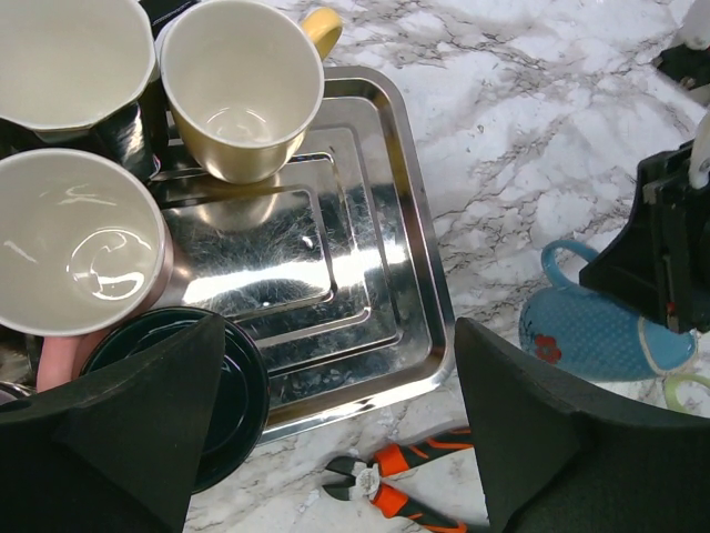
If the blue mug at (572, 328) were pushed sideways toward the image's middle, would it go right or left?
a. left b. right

a

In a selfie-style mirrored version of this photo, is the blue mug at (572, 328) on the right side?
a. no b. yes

a

